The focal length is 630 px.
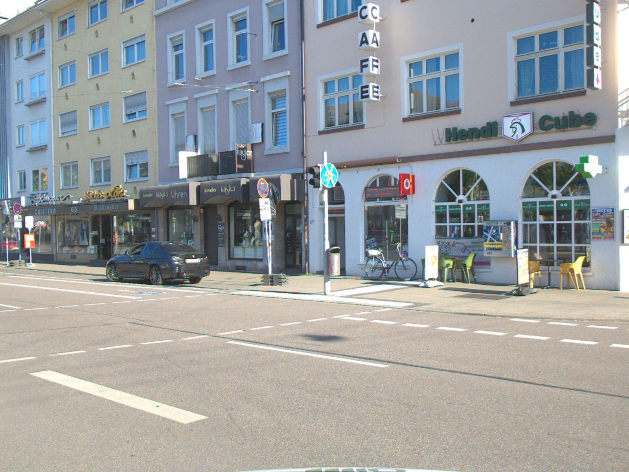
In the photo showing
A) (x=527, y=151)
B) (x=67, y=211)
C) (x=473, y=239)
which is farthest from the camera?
(x=67, y=211)

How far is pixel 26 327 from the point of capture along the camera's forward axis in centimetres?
1064

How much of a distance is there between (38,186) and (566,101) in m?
34.2

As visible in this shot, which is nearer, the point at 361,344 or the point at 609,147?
the point at 361,344

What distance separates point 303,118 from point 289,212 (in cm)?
381

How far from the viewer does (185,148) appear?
97.9 ft

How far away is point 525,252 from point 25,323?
38.1 feet

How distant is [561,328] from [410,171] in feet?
36.8

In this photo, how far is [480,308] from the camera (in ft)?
41.8

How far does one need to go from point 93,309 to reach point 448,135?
38.9 feet

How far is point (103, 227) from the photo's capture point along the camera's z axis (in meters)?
36.0

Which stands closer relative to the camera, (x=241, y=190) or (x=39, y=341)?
(x=39, y=341)

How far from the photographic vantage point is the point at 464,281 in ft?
60.0

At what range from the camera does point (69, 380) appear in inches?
264

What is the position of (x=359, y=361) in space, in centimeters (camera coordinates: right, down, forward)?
(53, 142, 758)

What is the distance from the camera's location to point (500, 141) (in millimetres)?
18858

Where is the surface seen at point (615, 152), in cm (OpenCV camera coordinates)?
(794, -210, 1666)

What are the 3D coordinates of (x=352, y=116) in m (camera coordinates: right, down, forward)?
(1.39, -4.11, 22.92)

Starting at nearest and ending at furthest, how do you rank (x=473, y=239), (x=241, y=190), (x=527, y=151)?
(x=527, y=151) → (x=473, y=239) → (x=241, y=190)

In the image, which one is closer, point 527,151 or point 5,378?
point 5,378

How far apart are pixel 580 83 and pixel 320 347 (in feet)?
41.3

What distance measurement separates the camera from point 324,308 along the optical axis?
12.9m

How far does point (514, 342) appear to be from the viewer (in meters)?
8.77
